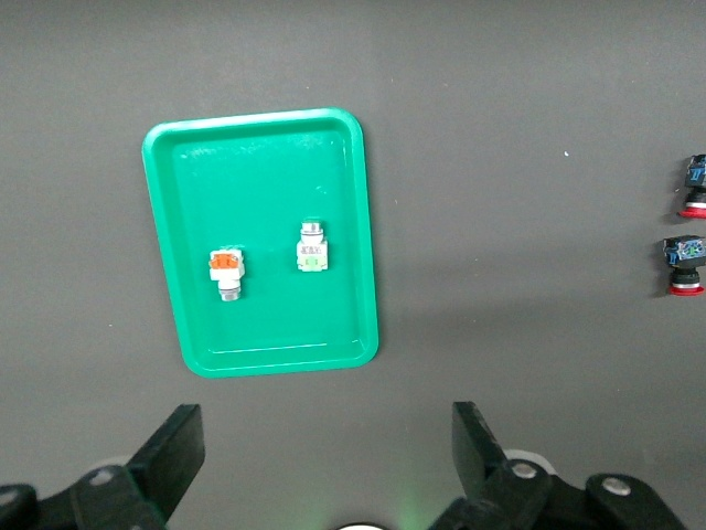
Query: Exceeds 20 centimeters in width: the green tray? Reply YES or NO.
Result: YES
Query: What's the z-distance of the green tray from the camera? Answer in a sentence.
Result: The camera sees the green tray at a depth of 54.1 centimeters.
